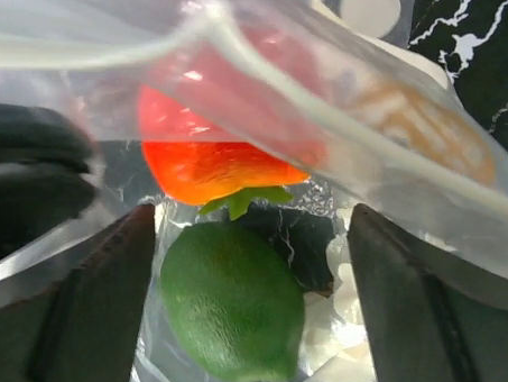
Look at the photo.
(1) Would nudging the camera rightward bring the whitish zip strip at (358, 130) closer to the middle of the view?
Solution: yes
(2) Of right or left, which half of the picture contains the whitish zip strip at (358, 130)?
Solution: right
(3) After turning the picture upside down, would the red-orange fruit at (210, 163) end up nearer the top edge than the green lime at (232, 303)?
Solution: no
